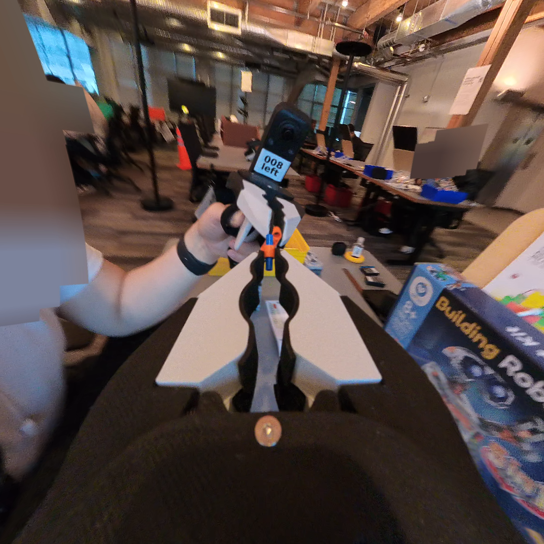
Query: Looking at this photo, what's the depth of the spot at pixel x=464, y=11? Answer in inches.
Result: Around 119.1 in.
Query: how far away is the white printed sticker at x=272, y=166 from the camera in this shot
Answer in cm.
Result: 28.8 cm, roughly.
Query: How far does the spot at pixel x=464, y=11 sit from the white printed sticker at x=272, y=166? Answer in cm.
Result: About 500.2 cm.
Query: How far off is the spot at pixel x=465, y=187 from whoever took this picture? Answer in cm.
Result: That's 225.1 cm.
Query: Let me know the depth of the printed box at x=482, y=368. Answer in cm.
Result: About 26.4 cm from the camera.
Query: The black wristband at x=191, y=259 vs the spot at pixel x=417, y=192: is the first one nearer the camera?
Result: yes
